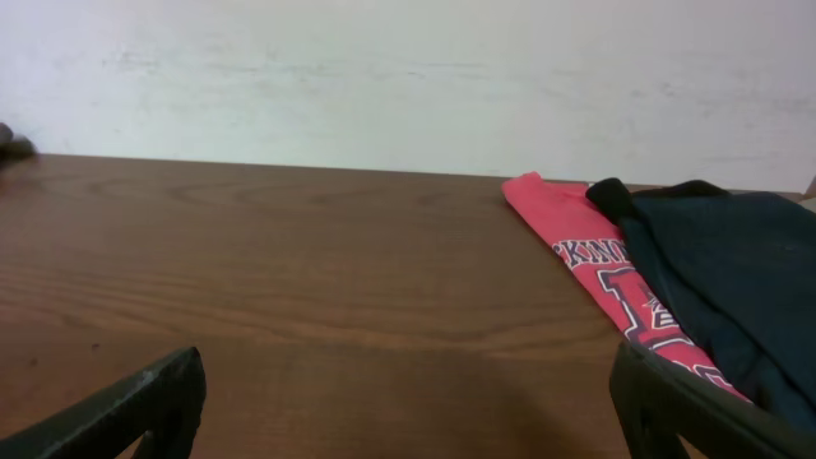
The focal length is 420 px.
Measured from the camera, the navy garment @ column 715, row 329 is 31.4 centimetres away.
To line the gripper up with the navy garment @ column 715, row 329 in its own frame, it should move 23.8 centimetres to the right and 13.0 centimetres down.
